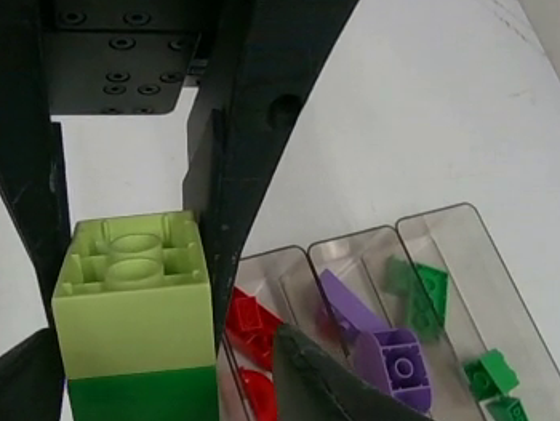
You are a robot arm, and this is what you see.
Input: Rotating the image by a full turn, which half holds the green brick at [125, 413], right or left?
Output: left
Input: If I want to set a napkin beside the green brick at [125, 413] on the side facing the dark green lego at [492, 375], which side of the green brick at [125, 413] is that in the image, left or right?
Output: right
Input: If they were matching objects, which would take up more pixels in this wrist-camera shot, the green brick at [125, 413] or the dark green lego at [492, 375]?
Output: the green brick
Input: Which of the green brick at [125, 413] or the dark green lego at [492, 375] would a ball rolled straight from the camera at constant speed hit first, if aimed at each in turn?
Output: the green brick
